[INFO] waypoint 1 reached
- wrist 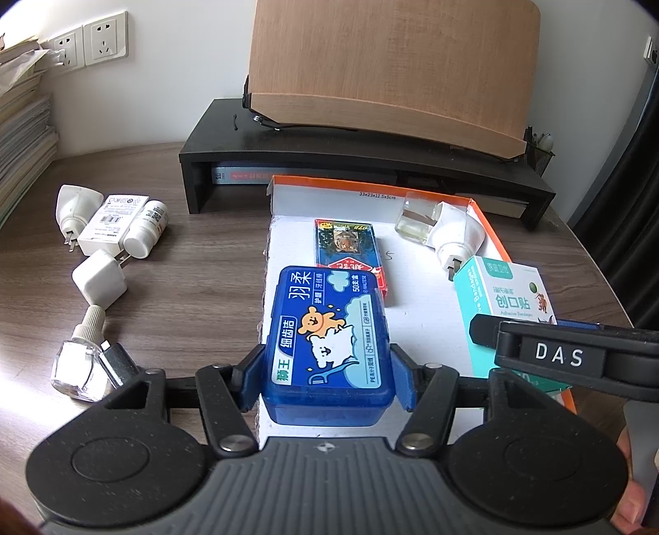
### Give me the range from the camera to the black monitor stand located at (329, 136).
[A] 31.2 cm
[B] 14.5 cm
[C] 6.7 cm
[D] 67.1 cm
A

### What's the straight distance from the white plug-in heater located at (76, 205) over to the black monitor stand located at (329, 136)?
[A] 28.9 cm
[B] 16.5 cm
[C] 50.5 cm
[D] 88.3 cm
A

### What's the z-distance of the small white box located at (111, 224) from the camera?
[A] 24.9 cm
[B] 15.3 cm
A

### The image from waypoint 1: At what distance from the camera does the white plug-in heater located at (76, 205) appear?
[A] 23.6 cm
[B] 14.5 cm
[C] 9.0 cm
A

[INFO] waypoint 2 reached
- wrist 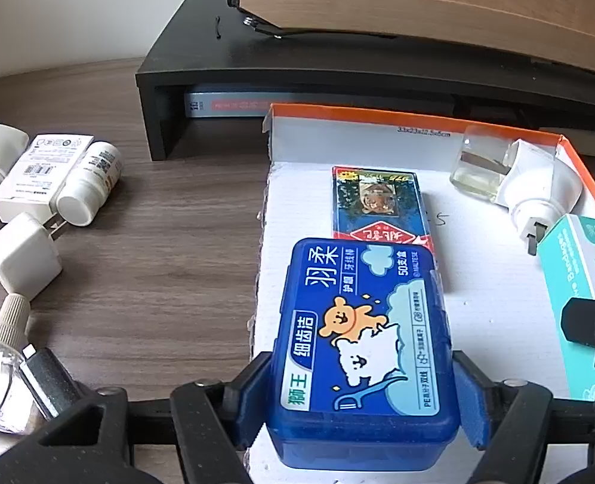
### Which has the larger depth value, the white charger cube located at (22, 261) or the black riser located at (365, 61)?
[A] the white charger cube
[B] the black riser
B

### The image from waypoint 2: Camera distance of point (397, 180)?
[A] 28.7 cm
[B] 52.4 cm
A

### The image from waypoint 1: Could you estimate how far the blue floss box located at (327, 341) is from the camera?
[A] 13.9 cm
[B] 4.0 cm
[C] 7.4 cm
A

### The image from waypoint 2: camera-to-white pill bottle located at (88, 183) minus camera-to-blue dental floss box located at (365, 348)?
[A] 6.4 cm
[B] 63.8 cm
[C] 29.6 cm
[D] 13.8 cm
D

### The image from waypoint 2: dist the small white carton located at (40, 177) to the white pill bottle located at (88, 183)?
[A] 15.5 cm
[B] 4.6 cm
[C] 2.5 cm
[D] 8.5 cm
B

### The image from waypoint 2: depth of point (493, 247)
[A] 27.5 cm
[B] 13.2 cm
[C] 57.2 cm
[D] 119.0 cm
A

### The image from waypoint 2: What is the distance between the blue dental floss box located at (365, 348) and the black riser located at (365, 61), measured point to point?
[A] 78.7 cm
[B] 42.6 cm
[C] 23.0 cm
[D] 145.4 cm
C

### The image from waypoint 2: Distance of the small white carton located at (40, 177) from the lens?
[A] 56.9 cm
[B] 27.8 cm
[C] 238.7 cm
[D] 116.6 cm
B

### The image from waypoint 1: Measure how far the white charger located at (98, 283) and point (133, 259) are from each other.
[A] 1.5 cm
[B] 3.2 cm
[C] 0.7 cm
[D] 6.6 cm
D

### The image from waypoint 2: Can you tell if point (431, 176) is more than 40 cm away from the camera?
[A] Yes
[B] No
B

